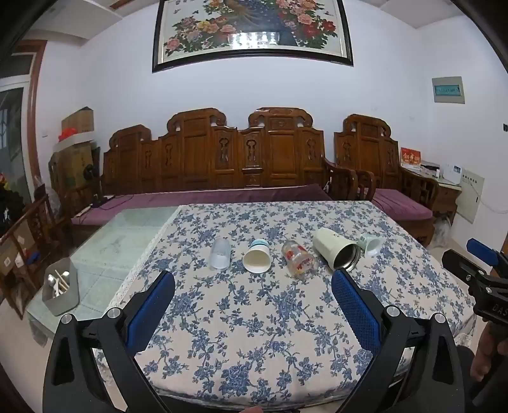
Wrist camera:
Measured lengthwise in real life, which is shorter, the frosted plastic cup near (220, 254) or the cream steel-lined tumbler?
the frosted plastic cup
If the white paper cup near (257, 256) marks the destination, how far should the cream steel-lined tumbler near (337, 253) travel left/right, up/down and forward/back as the camera sees it? (Unit: millimeters)
left: 189mm; down: 13mm; forward: 46mm
To get to the frosted plastic cup near (220, 254), must the small pale green cup near (370, 244) move right or left in the picture?
left
